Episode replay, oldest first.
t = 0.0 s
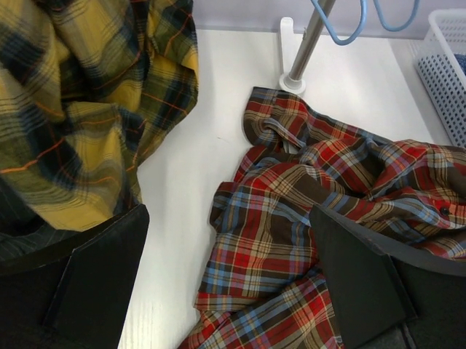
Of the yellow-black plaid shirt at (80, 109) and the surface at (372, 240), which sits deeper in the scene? yellow-black plaid shirt at (80, 109)
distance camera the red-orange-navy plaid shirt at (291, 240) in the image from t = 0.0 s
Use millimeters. 428
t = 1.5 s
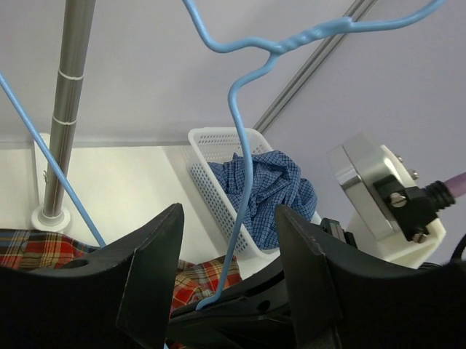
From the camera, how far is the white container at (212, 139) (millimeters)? 739
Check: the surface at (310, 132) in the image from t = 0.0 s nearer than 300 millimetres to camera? No
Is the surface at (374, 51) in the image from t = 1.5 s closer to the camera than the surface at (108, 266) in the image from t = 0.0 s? No
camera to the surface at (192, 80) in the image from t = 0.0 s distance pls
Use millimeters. 393
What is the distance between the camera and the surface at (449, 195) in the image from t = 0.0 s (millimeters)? 408
